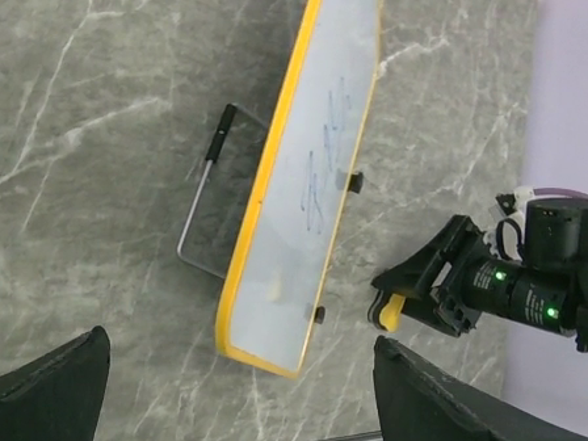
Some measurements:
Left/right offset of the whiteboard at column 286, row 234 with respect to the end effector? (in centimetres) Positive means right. 2
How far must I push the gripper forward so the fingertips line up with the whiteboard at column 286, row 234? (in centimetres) 15
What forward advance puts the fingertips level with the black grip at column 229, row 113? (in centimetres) 33
